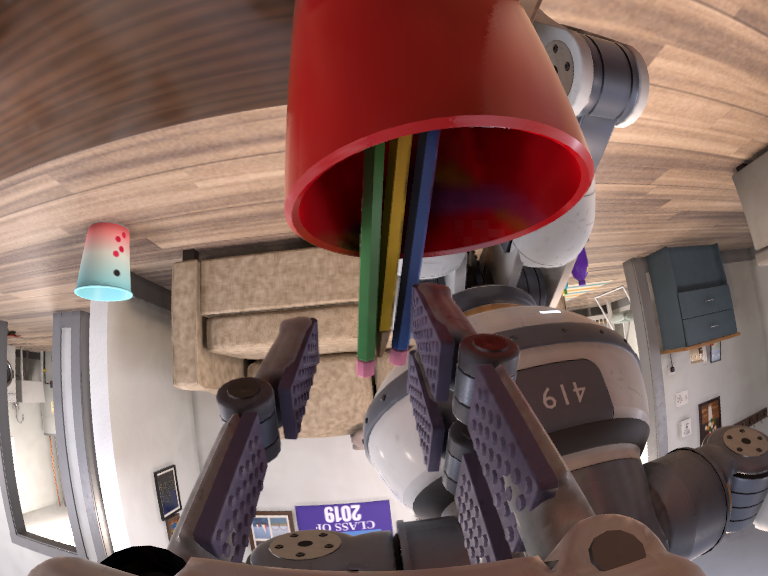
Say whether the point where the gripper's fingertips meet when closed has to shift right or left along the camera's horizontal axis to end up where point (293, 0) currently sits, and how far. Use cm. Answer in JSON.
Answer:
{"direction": "left", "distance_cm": 3.3}

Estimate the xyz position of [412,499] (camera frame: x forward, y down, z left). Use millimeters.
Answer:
(332, 198, -27)

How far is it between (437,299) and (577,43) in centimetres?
30.5

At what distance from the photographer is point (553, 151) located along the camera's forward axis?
12.1 cm

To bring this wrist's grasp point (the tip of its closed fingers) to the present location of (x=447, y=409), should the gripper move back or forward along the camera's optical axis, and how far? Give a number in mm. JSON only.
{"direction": "back", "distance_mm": 19}

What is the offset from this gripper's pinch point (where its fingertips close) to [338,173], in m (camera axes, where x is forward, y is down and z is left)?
(0.021, -0.070, 0.011)

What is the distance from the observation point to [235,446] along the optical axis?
0.07 metres

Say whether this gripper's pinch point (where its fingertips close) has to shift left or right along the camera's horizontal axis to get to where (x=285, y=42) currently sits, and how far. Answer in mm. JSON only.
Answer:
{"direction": "left", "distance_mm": 41}

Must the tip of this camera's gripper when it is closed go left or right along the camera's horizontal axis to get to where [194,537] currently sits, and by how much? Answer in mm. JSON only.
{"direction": "left", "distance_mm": 24}

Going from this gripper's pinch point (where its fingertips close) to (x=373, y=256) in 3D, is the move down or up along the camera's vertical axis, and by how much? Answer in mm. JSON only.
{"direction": "up", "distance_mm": 36}

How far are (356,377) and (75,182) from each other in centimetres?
160.2

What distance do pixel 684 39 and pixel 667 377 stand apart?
9.137 ft

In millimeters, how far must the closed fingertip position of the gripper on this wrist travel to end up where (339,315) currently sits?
1459

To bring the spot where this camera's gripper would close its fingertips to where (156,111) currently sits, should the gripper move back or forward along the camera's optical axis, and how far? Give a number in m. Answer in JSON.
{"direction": "forward", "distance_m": 0.062}

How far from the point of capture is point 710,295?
2.35 meters

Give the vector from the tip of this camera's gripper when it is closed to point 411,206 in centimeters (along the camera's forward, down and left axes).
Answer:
(1.7, -5.6, -1.7)

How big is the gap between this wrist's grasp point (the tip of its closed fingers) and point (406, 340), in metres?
0.04

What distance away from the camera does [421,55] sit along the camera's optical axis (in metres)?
0.08

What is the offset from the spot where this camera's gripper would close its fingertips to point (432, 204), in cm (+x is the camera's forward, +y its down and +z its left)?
(3.5, -6.0, -2.7)

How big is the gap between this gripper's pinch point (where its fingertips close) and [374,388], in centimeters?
223.7
